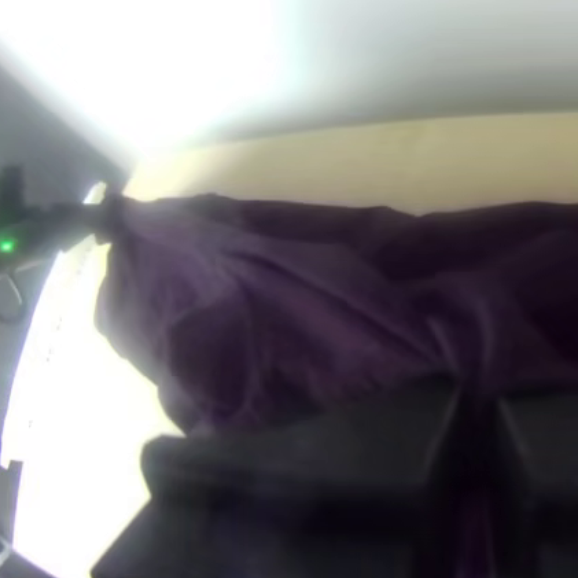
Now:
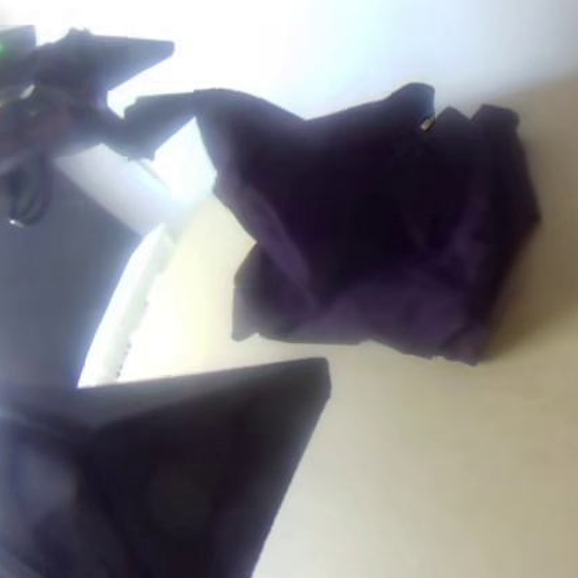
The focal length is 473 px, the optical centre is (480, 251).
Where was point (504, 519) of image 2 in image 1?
out of view
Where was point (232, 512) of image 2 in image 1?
on the gripper
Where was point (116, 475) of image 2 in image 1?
on the gripper
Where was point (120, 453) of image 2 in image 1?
on the gripper
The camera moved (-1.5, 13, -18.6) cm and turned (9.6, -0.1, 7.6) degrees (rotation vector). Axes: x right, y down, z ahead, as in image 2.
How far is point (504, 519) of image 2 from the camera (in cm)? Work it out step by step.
Match in image 1: out of view, so can't triangulate
Depth by eye ≈ 25.0 cm
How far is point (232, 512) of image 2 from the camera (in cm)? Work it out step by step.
Match in image 1: it moves with the camera, so can't triangulate
Depth by eye ≈ 6.5 cm
